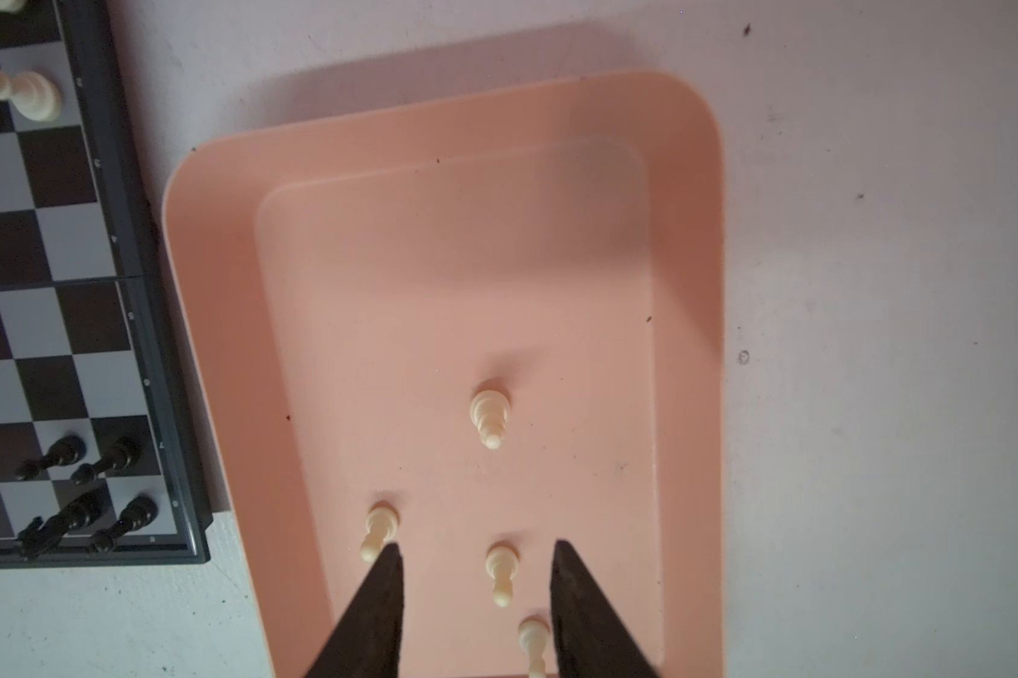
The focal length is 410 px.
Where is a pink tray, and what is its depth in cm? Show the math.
Pixel: (688, 286)
Edges: (202, 385), (722, 384)
Apparent size = √((722 − 202)² + (385 − 384)²) = 520 px
Physical size ≈ 18.8 cm
Distance = focal length × physical size ÷ apparent size = 410 × 18.8 ÷ 520 = 14.8 cm
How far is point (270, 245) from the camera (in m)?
0.179
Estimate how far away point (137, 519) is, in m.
0.179
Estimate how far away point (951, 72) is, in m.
0.153
